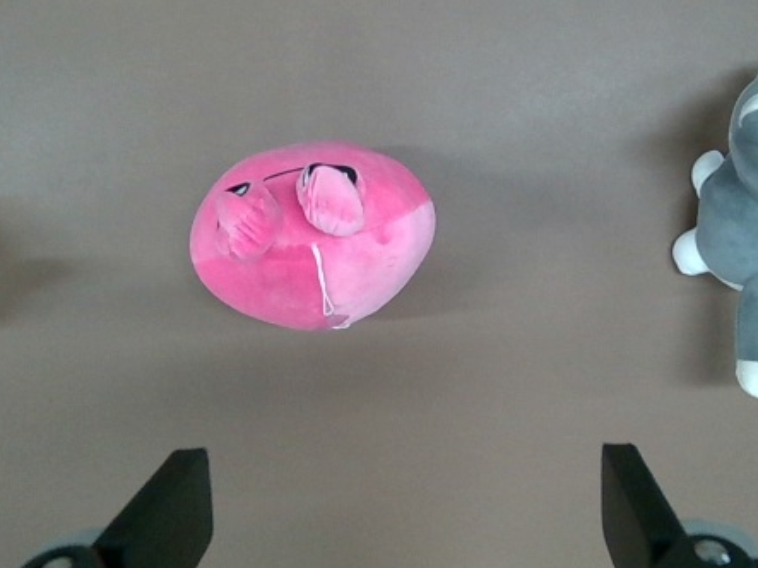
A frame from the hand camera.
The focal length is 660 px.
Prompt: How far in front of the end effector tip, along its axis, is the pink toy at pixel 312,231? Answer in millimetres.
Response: 284 millimetres ahead.

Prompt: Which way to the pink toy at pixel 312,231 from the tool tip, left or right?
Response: Left, as far as I can tell.

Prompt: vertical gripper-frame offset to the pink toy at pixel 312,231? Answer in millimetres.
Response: Go 17 millimetres up.

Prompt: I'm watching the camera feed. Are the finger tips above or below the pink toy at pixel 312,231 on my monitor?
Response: The finger tips appear below the pink toy at pixel 312,231 in the picture.

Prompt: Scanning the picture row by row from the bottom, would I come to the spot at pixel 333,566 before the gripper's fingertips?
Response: Yes.

